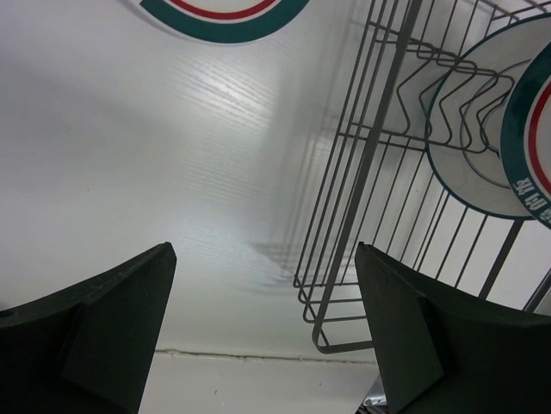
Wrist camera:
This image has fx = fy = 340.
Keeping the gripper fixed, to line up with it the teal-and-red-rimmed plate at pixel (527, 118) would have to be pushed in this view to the left.
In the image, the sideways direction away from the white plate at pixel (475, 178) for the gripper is left.
